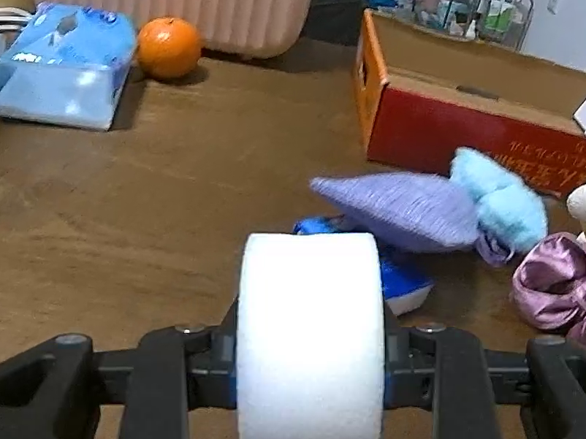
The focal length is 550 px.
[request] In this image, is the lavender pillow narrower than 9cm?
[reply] yes
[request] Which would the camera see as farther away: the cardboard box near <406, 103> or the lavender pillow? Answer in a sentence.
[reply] The cardboard box sits farther back.
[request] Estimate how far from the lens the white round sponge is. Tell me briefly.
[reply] 9.8cm from the camera.
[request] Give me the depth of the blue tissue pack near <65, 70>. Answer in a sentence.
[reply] It's roughly 38.3cm from the lens.
